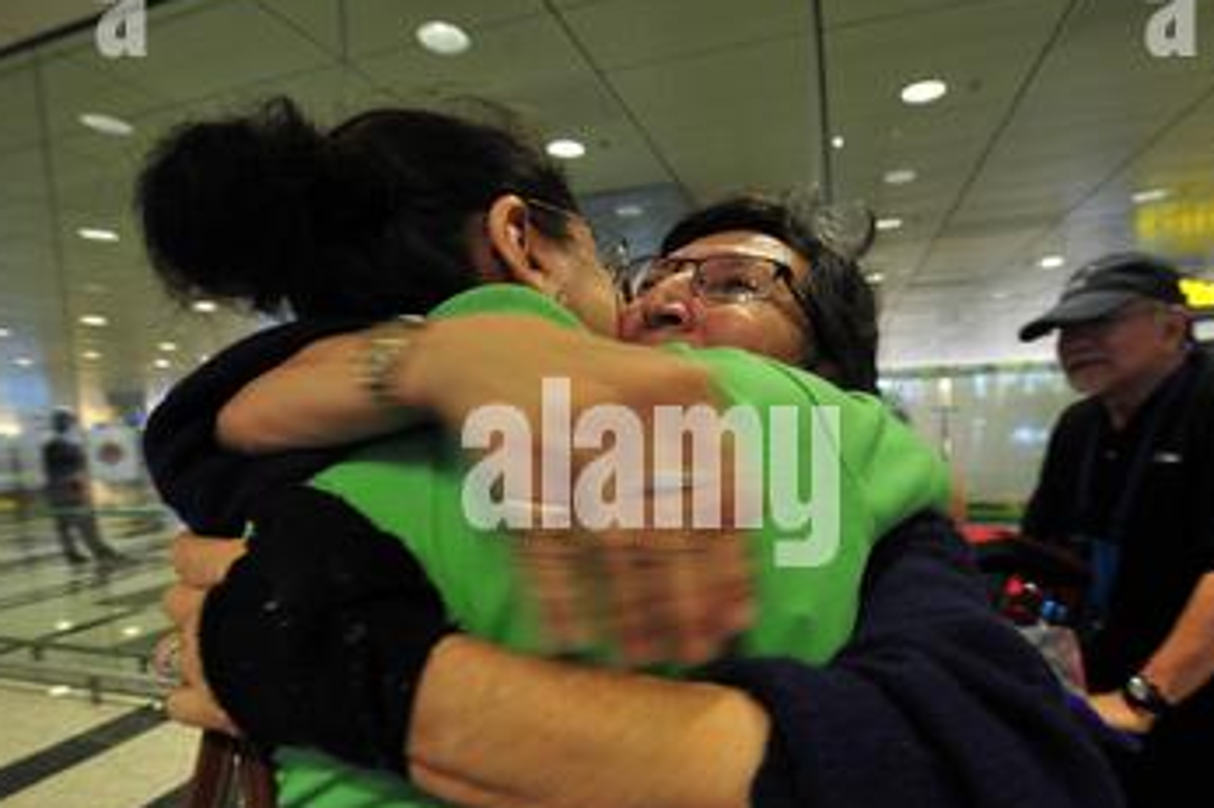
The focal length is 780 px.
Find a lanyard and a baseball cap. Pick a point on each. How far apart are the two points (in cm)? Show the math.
Lanyard: pixel (1128, 491), depth ≈ 105.9 cm
Baseball cap: pixel (1107, 292), depth ≈ 106.8 cm
Gap in the image plane ≈ 27.3 cm
Depth gap = 106.8 − 105.9 = 0.9 cm
Straight-line distance = √(gap in the image plane² + depth gap²) = √(27.3² + 0.9²) = 27.3 cm
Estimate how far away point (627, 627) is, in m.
0.407
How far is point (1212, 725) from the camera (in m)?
0.991
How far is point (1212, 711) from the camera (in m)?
0.991
